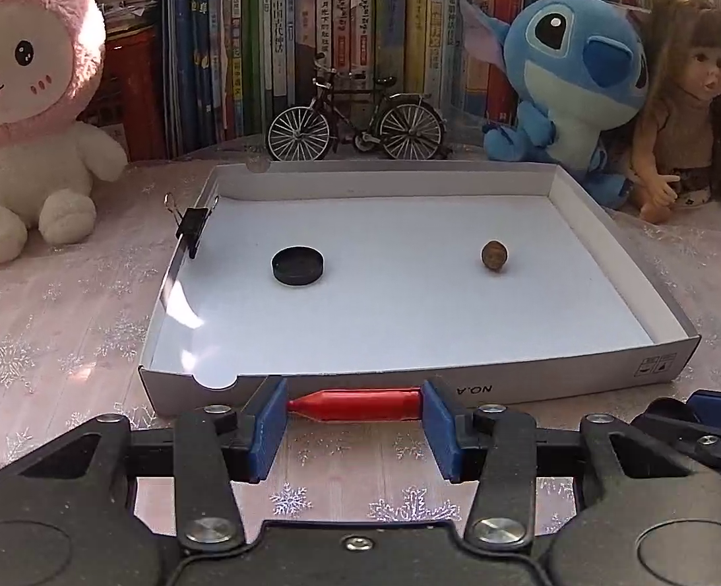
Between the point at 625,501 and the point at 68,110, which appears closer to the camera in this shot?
the point at 625,501

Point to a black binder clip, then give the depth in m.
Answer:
[193, 224], 0.308 m

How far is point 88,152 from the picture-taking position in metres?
0.36

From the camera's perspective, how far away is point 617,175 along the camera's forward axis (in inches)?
16.18

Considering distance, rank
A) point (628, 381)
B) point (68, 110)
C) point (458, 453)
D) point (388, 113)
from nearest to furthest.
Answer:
point (458, 453)
point (628, 381)
point (68, 110)
point (388, 113)

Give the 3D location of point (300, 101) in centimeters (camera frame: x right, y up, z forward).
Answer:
(-6.2, 19.9, 48.3)

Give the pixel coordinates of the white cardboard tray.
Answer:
[559, 381]

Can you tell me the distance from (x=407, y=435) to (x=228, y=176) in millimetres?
263

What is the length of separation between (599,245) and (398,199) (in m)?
0.17

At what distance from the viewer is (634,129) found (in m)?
0.42

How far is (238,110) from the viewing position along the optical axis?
46.7cm

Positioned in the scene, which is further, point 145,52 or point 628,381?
point 145,52

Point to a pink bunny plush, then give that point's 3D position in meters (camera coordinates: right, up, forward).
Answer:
(15, 90), at (-0.252, 0.144, 0.272)

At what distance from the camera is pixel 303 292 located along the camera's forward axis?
12.16 inches

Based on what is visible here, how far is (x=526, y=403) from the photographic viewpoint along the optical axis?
245mm

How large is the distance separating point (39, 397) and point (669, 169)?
1.877 feet

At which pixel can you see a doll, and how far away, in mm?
(688,117), 396 mm

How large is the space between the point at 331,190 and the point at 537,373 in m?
0.24

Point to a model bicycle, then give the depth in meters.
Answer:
[355, 127], 0.473 meters

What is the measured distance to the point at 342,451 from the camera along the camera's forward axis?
224 millimetres

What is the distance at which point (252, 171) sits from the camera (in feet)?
1.28

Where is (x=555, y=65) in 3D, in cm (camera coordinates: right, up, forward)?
(16.4, 18.9, 35.9)

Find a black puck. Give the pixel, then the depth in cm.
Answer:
(299,266), 31.8 cm
